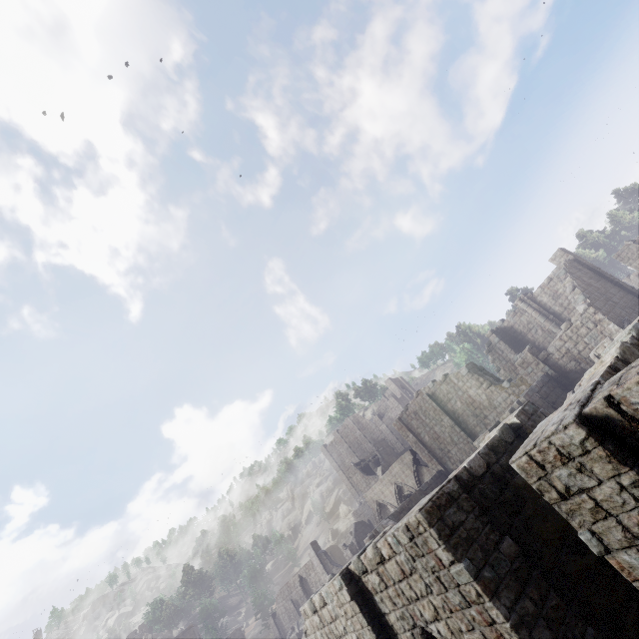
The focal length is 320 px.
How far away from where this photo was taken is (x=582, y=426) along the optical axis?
3.84 metres

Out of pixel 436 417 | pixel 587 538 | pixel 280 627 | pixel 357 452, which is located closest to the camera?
pixel 587 538

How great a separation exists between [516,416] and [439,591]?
5055mm

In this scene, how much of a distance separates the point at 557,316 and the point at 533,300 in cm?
238

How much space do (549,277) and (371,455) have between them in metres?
37.3

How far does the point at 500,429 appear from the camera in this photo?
9039 millimetres

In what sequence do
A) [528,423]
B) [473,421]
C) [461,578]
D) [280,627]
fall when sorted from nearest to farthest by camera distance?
1. [461,578]
2. [528,423]
3. [473,421]
4. [280,627]

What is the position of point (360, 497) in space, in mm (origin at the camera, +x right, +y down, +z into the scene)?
(7595, 32667, 58562)

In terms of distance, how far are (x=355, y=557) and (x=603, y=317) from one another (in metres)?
20.3

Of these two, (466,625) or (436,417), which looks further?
(436,417)

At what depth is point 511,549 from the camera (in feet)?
20.7

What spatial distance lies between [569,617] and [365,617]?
536cm

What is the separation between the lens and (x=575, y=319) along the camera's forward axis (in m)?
20.4

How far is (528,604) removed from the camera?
5660mm

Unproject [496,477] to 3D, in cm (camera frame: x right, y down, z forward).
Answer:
(434, 388, 783)

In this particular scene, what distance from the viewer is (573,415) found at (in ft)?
13.1

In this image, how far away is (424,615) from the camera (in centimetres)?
744

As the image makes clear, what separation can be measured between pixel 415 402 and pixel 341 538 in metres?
67.3

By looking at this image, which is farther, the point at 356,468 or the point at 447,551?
the point at 356,468

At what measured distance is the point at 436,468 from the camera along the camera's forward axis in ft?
102

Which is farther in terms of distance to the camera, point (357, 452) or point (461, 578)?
point (357, 452)

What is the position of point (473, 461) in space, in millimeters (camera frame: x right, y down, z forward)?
(3830, 3533, 7934)

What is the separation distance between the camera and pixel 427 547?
639 centimetres
